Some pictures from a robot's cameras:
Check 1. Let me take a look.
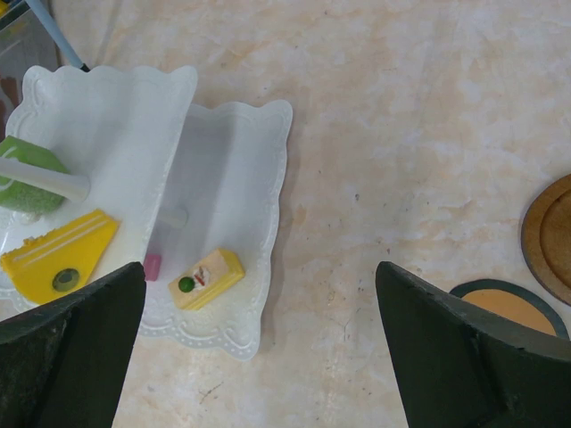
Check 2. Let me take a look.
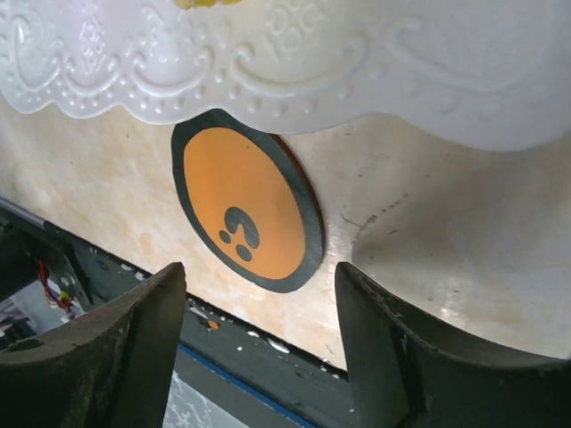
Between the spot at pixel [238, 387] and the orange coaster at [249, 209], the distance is 16.1 centimeters.
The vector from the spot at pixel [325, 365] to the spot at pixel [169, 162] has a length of 13.1 centimeters.
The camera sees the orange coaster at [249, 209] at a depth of 17.2 centimeters.
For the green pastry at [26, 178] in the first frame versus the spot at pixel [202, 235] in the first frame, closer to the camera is the green pastry at [26, 178] in the first frame.
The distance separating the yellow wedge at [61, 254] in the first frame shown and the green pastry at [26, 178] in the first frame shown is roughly 5.8 centimeters.
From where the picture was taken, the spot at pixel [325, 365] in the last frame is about 20.1 centimeters away.
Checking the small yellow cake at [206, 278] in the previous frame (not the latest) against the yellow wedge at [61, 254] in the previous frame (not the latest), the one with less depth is the yellow wedge.
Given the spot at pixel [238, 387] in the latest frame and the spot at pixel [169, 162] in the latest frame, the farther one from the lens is the spot at pixel [238, 387] in the latest frame.
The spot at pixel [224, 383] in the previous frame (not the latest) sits 35.9 centimeters from the camera.
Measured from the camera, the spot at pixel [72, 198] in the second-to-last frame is 28.7 centimeters away.
